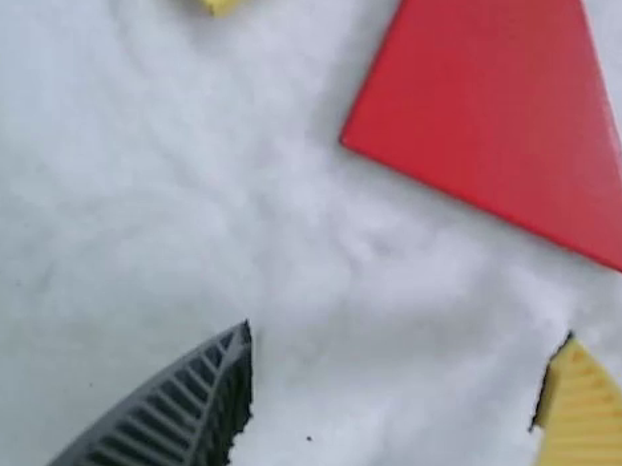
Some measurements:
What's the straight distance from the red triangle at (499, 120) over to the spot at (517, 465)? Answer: 80 millimeters
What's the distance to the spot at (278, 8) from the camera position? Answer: 120 millimeters
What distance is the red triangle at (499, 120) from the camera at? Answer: 116 millimeters
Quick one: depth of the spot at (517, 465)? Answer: 141 millimeters
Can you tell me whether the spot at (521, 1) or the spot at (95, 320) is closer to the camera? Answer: the spot at (521, 1)
